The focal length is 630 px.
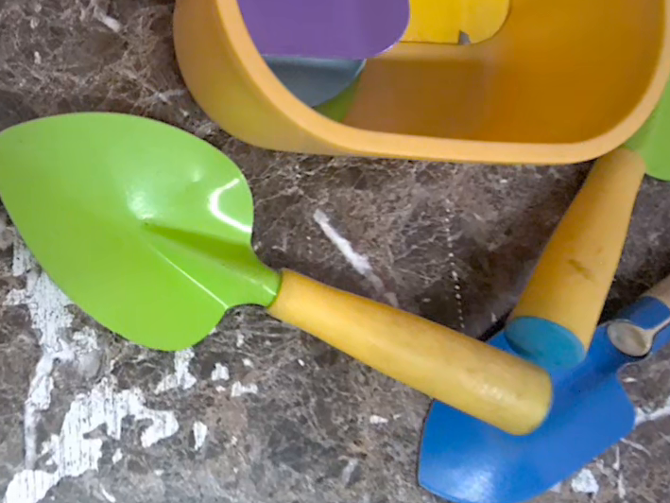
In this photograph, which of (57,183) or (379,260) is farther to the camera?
(379,260)

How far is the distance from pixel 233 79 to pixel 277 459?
13.9 centimetres

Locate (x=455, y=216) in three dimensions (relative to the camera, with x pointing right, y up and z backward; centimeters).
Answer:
(4.5, 1.4, -30.0)

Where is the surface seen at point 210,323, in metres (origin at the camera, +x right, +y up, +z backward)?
(-0.045, -0.025, -0.232)

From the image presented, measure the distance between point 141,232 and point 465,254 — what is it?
0.143 m

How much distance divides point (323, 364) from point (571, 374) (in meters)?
0.110

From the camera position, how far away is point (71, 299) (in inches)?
8.20

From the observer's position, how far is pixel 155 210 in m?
0.222

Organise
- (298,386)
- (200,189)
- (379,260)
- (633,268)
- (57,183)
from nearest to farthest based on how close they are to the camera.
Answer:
(57,183)
(200,189)
(298,386)
(379,260)
(633,268)

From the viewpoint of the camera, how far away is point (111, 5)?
218mm

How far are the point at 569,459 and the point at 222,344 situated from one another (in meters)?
0.152

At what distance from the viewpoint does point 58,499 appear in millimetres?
204

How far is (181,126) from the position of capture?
23.3 cm

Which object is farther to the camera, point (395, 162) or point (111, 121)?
point (395, 162)

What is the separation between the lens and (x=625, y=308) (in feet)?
1.090

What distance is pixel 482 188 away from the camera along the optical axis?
0.308 meters

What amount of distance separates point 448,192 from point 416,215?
0.72 inches

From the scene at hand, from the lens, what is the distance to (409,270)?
11.28 inches

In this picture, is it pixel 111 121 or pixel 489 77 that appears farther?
pixel 489 77

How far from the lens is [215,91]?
0.195 m

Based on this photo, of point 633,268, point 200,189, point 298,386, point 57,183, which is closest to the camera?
point 57,183

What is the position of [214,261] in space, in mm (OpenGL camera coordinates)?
(-43, -3, -232)

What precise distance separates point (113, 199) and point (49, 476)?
9.3cm
